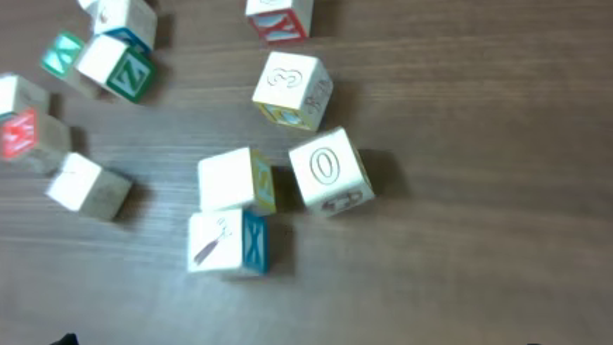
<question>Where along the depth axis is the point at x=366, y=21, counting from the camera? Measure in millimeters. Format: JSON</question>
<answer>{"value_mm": 275}</answer>
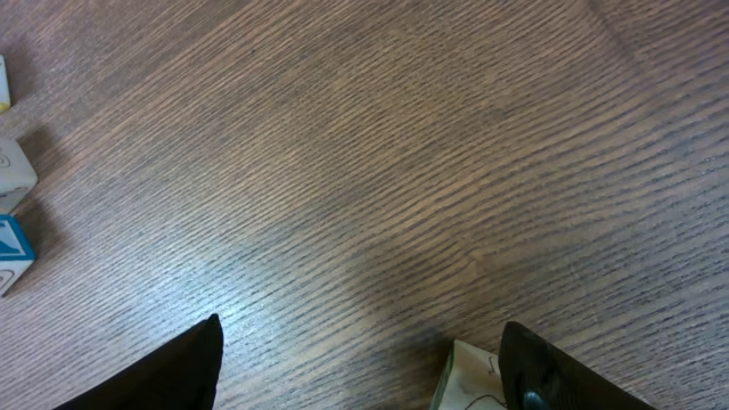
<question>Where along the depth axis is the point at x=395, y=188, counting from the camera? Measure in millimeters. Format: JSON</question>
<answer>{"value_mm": 136}</answer>
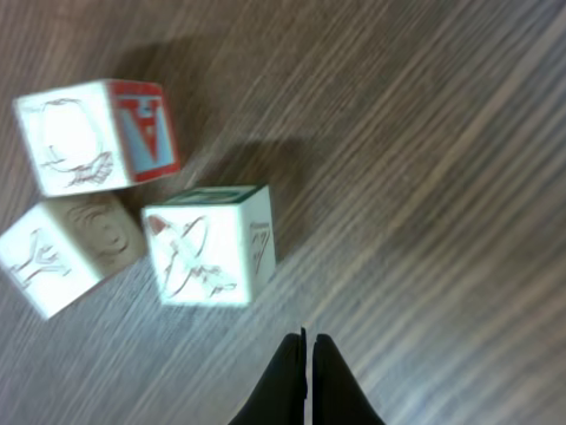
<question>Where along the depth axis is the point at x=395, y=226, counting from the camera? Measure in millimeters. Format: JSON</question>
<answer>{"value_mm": 124}</answer>
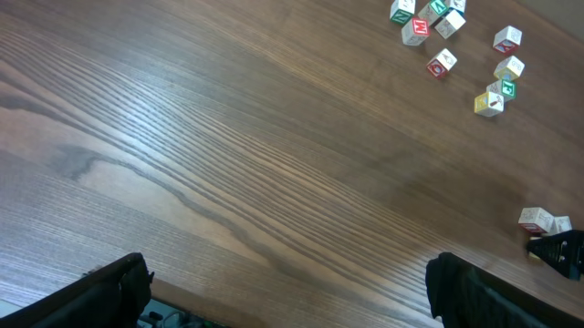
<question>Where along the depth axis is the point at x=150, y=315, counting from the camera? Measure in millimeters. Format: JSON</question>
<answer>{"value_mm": 326}</answer>
